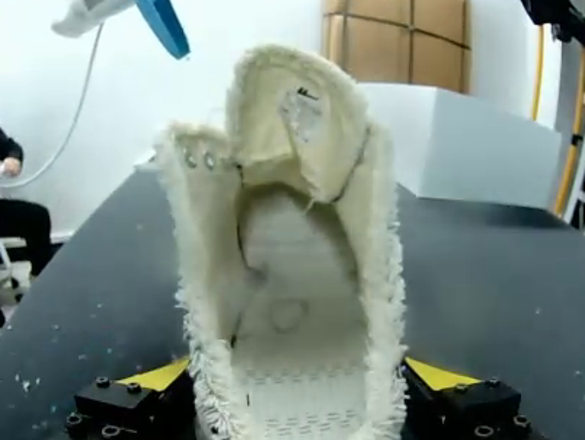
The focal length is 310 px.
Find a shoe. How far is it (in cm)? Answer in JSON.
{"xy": [262, 344], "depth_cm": 12.4}
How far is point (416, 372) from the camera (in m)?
0.090
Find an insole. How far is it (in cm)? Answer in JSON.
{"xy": [281, 373], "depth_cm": 11.1}
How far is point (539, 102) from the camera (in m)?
0.980
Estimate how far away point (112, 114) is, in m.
1.237
